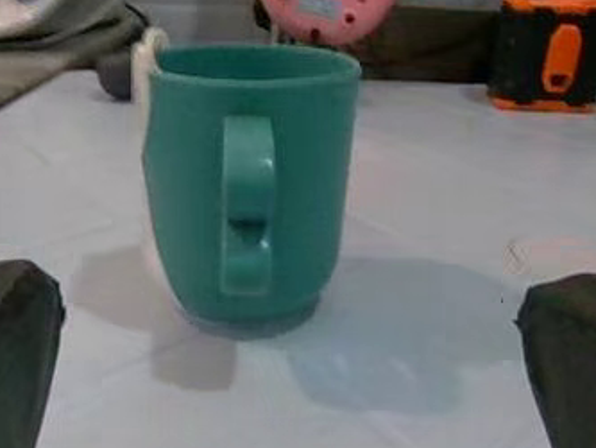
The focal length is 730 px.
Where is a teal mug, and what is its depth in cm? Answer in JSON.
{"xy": [246, 158], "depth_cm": 21.8}
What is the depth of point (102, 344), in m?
0.27
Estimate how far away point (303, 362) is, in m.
0.26
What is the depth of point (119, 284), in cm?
31.3
